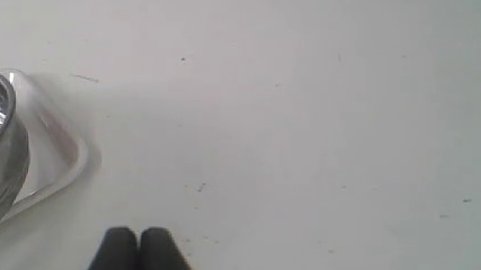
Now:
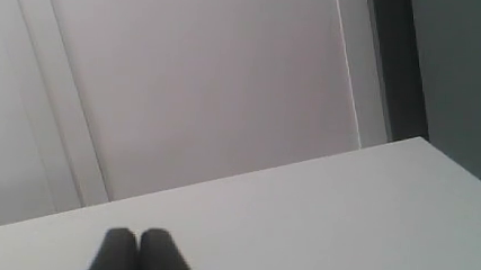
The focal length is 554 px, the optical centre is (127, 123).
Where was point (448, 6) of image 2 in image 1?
out of view
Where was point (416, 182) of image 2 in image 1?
out of view
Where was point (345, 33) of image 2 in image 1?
out of view
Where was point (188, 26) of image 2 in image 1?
out of view
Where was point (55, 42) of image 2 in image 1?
out of view
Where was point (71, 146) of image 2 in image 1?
out of view
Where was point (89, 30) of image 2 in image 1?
out of view
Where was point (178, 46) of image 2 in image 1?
out of view
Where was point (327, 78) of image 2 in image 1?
out of view
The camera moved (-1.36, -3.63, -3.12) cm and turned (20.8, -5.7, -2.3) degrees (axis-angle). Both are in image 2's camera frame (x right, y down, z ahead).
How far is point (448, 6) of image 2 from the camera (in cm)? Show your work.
Same point in image 1: out of view, so can't triangulate
Depth ~ 82.8 cm
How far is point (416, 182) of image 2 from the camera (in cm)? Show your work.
Same point in image 1: out of view, so can't triangulate
Depth ~ 60.8 cm
